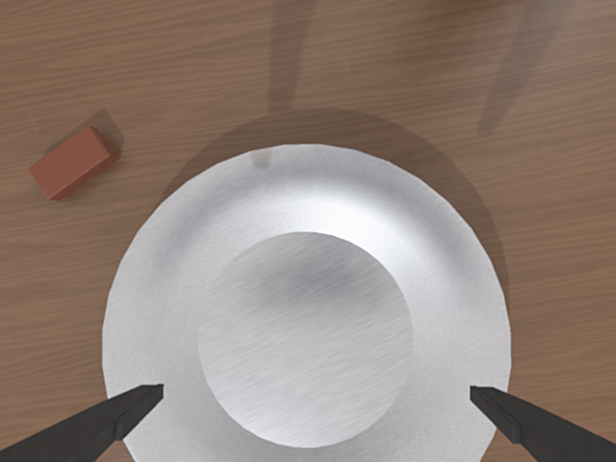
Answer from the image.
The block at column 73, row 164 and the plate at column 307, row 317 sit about 6 in from each other.
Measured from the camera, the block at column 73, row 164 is 9 in away.
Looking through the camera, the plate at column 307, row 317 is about 9 in away.
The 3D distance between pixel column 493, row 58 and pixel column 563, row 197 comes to 4 in.
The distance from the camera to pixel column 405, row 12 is 9 in.
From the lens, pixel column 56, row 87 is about 9 in away.
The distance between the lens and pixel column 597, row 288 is 9 in.
